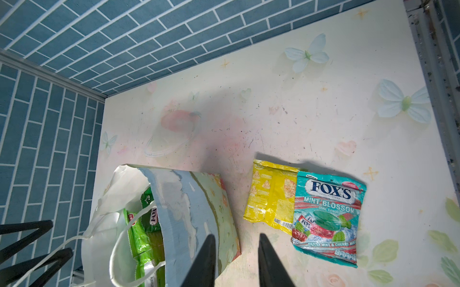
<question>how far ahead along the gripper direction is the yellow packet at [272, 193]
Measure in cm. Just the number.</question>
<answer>23.3</answer>
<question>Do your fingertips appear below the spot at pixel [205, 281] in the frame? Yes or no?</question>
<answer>No</answer>
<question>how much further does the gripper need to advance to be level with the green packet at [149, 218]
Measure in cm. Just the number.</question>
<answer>16.4</answer>
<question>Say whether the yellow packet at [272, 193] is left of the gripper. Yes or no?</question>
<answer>No</answer>
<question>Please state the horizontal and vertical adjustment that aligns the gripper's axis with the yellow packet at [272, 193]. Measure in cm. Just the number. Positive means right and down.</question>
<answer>[9.2, 17.0]</answer>
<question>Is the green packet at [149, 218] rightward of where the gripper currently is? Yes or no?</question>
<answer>No</answer>
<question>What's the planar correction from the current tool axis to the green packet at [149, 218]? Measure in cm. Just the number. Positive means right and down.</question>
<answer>[-16.6, 17.0]</answer>
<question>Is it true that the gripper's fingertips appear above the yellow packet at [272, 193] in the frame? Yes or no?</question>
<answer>No</answer>
